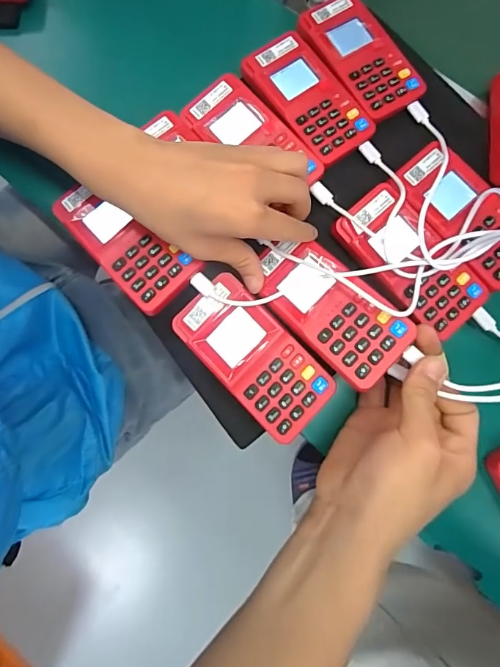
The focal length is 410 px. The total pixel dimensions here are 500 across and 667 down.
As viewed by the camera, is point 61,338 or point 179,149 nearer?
point 179,149

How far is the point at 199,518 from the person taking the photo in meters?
1.083

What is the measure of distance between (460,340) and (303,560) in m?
0.202

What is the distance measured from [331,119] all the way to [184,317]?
0.203 meters

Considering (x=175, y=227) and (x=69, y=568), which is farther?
(x=69, y=568)

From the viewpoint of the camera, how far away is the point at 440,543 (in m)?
0.355

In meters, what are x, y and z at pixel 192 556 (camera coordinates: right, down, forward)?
(-0.135, 0.461, 1.047)

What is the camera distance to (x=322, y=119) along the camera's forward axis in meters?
0.312

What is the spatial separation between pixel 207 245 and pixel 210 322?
62 mm

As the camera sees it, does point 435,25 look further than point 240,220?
Yes

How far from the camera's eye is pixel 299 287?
12.00 inches

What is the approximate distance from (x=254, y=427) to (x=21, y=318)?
0.250 m

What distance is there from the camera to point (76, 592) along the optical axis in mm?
1079

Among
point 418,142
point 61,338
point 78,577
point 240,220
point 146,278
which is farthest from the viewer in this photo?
point 78,577

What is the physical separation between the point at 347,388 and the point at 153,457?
912 millimetres

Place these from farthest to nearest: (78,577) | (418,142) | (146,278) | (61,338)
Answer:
(78,577)
(61,338)
(418,142)
(146,278)

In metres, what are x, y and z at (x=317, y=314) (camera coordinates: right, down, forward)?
(0.048, -0.020, 0.303)

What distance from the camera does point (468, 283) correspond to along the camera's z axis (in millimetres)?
326

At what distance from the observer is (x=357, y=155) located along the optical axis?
0.329 metres

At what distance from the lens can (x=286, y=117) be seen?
0.310 m

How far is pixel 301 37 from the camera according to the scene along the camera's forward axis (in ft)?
1.032

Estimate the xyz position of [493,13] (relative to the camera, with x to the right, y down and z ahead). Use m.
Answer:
(0.301, -0.395, 0.438)

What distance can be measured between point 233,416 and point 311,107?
259 millimetres
